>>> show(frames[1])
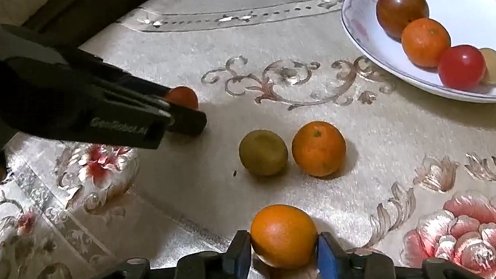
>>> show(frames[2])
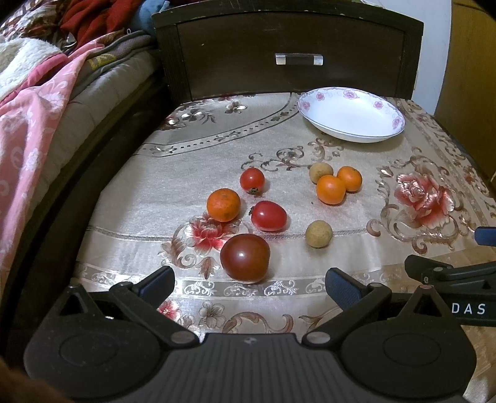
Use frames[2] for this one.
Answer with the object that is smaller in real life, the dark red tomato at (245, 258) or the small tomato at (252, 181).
the small tomato

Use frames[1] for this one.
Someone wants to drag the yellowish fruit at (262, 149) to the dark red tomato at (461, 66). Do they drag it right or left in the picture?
right

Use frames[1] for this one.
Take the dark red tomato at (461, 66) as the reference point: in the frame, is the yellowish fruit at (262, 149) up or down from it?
down

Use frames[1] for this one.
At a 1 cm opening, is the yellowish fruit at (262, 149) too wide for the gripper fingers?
yes

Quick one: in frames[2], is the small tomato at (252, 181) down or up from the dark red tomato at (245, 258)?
up

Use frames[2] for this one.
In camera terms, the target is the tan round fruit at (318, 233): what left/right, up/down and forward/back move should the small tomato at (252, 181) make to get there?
5.9 cm right, 5.3 cm down, 4.5 cm back

